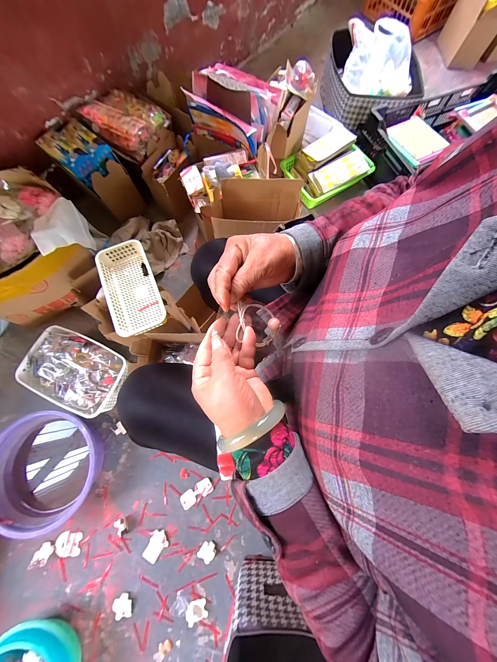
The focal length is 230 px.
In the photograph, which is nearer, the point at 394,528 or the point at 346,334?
the point at 394,528

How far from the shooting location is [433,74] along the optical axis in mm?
1199

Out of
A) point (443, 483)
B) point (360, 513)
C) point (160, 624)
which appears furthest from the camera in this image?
point (160, 624)

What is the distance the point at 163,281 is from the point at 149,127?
19.96 inches

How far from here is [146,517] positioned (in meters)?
0.653

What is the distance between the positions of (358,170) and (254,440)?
1073 millimetres

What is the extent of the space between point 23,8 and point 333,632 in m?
1.350

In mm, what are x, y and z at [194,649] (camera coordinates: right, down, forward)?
(-136, 805, 574)

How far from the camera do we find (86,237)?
2.100 feet

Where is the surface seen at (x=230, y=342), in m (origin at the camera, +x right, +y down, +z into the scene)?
(-0.020, 0.012, 0.255)

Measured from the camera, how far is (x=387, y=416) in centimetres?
14.8

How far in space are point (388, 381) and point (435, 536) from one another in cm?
8.3

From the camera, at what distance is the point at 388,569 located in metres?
0.130

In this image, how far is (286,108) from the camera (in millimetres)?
798

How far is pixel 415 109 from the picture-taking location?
89.3cm

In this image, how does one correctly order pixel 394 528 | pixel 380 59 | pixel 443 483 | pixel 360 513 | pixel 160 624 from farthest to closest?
pixel 380 59 → pixel 160 624 → pixel 360 513 → pixel 394 528 → pixel 443 483

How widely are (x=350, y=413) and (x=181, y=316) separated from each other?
58.7cm

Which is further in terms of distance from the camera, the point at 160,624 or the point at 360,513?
the point at 160,624

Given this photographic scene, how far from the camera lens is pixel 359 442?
0.156m

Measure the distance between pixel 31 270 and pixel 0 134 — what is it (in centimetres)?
47.9

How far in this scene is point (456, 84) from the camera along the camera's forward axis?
1162 mm

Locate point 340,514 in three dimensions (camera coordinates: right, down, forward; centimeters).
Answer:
(6.9, 13.7, 17.0)

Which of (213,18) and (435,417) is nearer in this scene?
(435,417)
